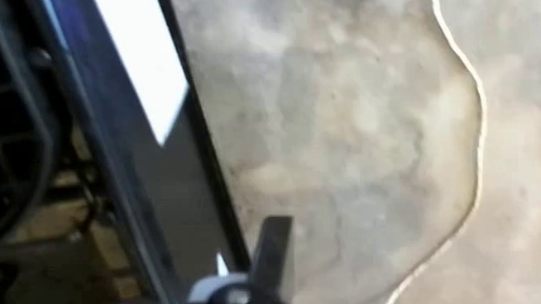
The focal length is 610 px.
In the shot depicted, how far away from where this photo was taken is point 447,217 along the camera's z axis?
0.30m

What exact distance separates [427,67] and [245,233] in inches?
4.87

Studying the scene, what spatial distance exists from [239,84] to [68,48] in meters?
0.12

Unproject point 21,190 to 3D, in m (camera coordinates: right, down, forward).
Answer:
(-0.069, 0.011, 0.181)

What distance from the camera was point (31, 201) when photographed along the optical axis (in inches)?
7.11

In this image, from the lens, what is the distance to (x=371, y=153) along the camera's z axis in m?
0.29

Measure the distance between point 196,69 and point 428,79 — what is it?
0.10m

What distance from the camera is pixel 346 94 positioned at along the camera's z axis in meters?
0.28

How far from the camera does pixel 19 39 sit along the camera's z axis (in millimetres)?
164

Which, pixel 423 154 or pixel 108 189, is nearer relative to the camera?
pixel 108 189

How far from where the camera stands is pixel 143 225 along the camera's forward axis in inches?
7.60

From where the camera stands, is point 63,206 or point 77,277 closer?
point 63,206

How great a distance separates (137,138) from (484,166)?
0.17 metres

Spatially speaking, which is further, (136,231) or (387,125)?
(387,125)

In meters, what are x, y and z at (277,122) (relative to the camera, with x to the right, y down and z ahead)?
(0.004, -0.014, 0.288)

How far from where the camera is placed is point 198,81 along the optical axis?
0.28 m

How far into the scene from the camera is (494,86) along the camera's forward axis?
27.3 cm
